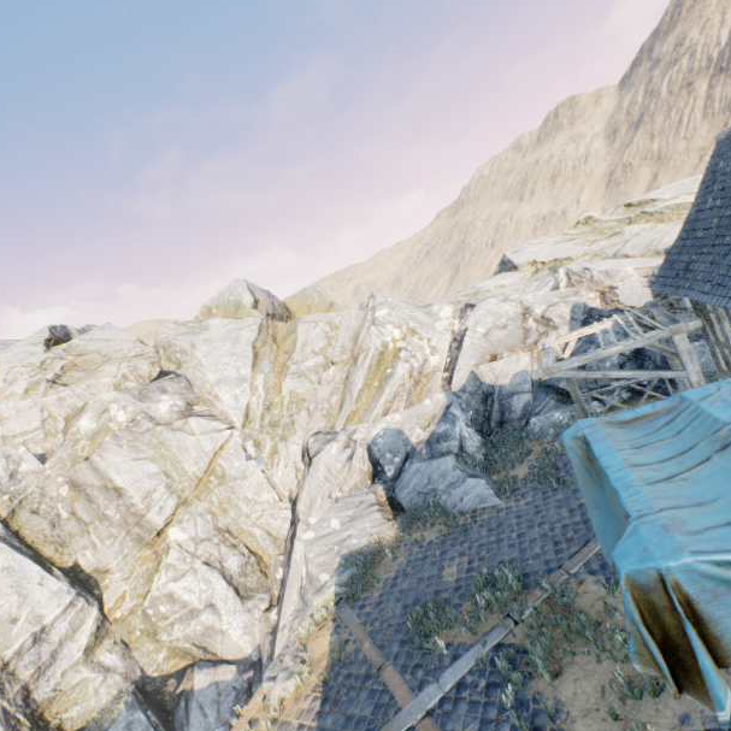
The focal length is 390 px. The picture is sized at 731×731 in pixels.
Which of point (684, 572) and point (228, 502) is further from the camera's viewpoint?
point (228, 502)

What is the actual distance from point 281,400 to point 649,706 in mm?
18639

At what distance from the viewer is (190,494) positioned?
19287mm

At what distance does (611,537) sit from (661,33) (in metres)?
111

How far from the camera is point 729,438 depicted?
427cm

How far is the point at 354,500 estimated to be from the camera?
13.8 meters

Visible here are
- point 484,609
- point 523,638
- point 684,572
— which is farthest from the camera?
point 484,609

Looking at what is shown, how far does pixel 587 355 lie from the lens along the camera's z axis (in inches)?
369

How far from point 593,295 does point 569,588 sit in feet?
48.8

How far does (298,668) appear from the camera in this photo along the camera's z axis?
819 cm

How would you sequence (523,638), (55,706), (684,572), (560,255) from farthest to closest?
(560,255) → (55,706) → (523,638) → (684,572)

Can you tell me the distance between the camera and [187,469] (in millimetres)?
19518

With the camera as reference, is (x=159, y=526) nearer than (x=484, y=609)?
No

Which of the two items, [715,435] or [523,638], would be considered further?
[523,638]

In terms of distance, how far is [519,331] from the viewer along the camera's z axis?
17.6 meters

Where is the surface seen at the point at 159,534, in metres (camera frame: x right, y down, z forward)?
(-9.68, 7.94, 18.43)

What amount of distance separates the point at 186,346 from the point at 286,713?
63.5 ft

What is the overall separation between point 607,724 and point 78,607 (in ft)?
69.5

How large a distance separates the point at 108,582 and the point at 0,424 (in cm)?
999

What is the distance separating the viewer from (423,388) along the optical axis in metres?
17.9

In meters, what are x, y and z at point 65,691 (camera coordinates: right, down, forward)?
(-12.39, 13.50, 16.33)

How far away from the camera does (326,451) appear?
17.3 meters

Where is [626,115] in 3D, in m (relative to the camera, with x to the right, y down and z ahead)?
(49.60, -47.51, 71.64)
